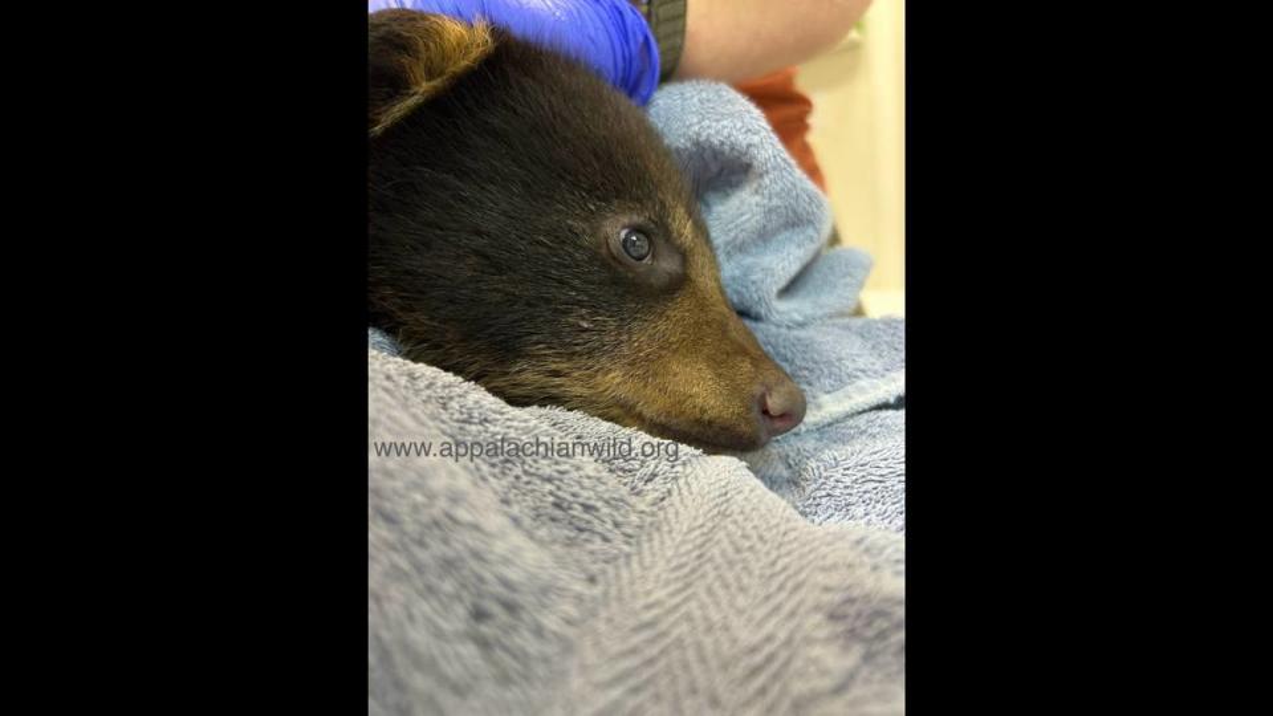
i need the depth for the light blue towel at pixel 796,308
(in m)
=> The camera sees the light blue towel at pixel 796,308 at a depth of 0.35m.
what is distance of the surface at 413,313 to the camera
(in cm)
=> From the lens, the surface at 413,313 is about 23cm away.
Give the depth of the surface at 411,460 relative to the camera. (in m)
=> The camera is separated from the surface at 411,460 by 0.17m.
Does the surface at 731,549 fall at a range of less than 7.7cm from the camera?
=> Nope
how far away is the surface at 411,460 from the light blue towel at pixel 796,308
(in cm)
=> The actual distance between the light blue towel at pixel 796,308 and the surface at 411,460 is close to 21cm.
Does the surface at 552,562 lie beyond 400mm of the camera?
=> Nope
